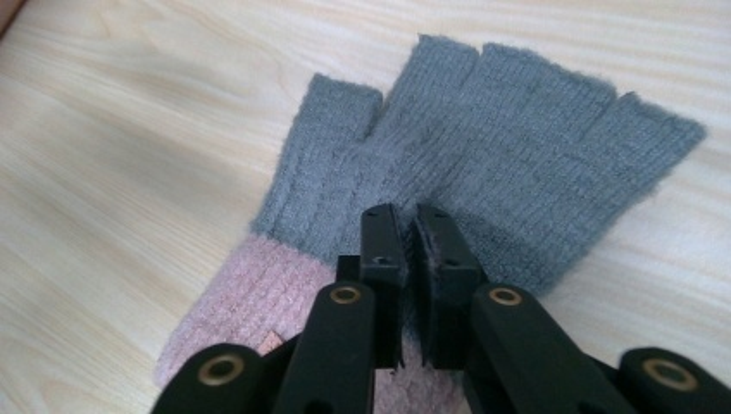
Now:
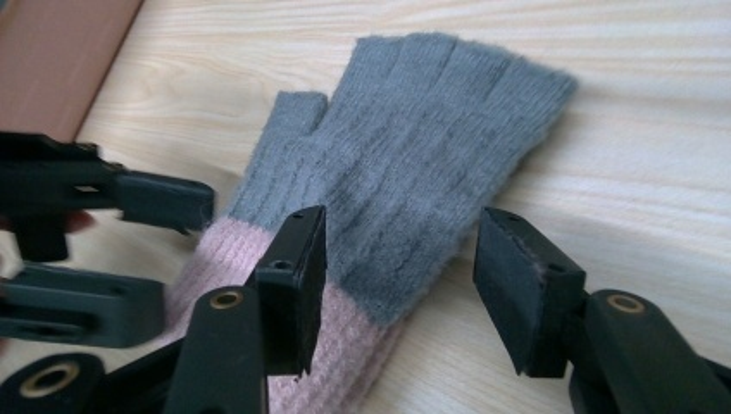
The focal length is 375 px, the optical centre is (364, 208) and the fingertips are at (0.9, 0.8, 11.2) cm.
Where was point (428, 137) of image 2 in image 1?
[509, 177]
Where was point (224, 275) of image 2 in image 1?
[270, 314]
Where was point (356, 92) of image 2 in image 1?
[420, 98]
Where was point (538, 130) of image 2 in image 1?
[649, 185]
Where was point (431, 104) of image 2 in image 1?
[516, 137]
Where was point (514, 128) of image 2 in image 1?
[618, 179]
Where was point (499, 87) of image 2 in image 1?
[600, 126]
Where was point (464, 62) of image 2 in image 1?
[559, 91]
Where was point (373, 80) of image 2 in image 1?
[442, 89]
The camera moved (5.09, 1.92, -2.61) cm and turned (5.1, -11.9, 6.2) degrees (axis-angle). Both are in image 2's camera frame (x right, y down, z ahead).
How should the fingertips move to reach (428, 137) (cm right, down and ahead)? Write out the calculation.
Same point in image 1: (509, 177)
Lens distortion: small
With the camera's turn undone = (509, 177) rotated by (-5.1, 11.9, -6.2) degrees = (604, 187)
Disparity in x = 604 - 428 = 176 px
Pixels from centre = 604 - 364 = 240 px
Depth = (focal length * move right - pixels from centre * move ahead) / disparity = (375 * 5.09 - 240 * (-2.61)) / 176 = (1908.75 - (-626.4)) / 176 = 2535.15 / 176 = 14.4 cm
Right of the camera = (x - centre x) * depth / focal length = (428 - 364) * 14.4 / 375 = 2.5 cm
Down from the camera = (y - centre y) * depth / focal length = (137 - 208) * 14.4 / 375 = -2.7 cm
Offset = (right, down, depth) - fingertips = (2.5, -2.7, 14.4) - (0.9, 0.8, 11.2) = (1.6, -3.5, 3.2) cm
If I closed now, would that point be between the fingertips? no
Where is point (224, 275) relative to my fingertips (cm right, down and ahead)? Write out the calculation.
Same point in image 1: (270, 314)
Lens distortion: small
With the camera's turn undone = (270, 314) rotated by (-5.1, 11.9, -6.2) degrees = (362, 353)
Disparity in x = 362 - 224 = 138 px
Pixels from centre = 362 - 364 = -2 px
Depth = (focal length * move right - pixels from centre * move ahead) / disparity = (375 * 5.09 - (-2) * (-2.61)) / 138 = (1908.75 - 5.22) / 138 = 1903.53 / 138 = 13.8 cm
Right of the camera = (x - centre x) * depth / focal length = (224 - 364) * 13.8 / 375 = -5.2 cm
Down from the camera = (y - centre y) * depth / focal length = (275 - 208) * 13.8 / 375 = 2.5 cm
Offset = (right, down, depth) - fingertips = (-5.2, 2.5, 13.8) - (0.9, 0.8, 11.2) = (-6.1, 1.7, 2.6) cm
If I closed now, would that point be between the fingertips? no
